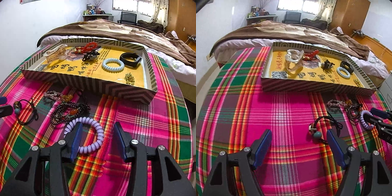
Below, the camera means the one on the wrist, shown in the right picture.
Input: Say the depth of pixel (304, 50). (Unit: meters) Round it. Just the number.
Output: 0.33
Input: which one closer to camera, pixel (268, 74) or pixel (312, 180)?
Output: pixel (312, 180)
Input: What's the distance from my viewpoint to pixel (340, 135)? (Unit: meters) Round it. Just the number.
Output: 0.14
